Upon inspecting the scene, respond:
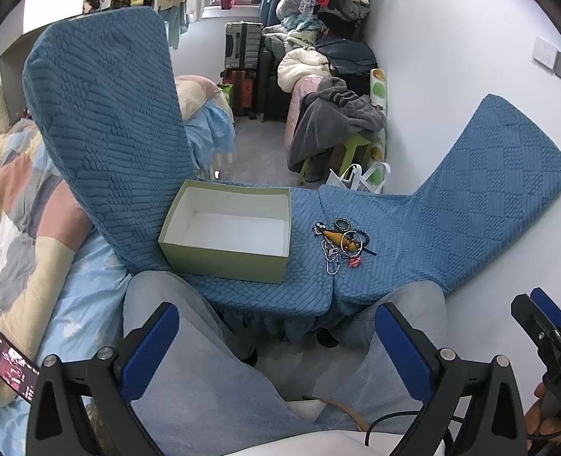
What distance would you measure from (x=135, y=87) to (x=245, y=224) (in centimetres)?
40.2

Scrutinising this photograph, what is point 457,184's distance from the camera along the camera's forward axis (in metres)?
0.534

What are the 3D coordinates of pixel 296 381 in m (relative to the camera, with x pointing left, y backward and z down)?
(-0.061, -0.695, 0.547)

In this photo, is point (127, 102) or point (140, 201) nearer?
point (127, 102)

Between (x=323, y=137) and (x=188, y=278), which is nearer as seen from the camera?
(x=188, y=278)

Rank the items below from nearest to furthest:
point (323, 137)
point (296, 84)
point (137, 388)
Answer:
point (137, 388), point (323, 137), point (296, 84)

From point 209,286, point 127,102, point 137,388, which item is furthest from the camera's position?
point 209,286

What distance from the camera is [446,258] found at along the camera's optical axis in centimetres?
54.9

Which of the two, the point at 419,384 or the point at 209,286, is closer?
the point at 419,384

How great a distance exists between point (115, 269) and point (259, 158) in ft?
4.162

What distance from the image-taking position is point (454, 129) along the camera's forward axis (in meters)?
0.602

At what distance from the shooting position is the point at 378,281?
0.517 m

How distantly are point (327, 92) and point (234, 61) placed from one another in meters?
0.986

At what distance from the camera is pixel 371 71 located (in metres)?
1.051

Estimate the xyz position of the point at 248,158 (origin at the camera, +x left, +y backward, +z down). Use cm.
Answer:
(20.7, -145.1, -44.9)

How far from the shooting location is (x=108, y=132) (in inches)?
9.74

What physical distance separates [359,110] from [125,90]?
908 millimetres

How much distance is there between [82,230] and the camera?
28.6cm

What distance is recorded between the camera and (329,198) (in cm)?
66.4

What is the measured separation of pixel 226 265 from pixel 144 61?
1.393ft

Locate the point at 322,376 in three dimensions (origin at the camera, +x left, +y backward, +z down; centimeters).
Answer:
(-15.9, -71.7, 54.5)

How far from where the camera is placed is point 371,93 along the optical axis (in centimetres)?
107.6

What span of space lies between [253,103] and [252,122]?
0.551 ft
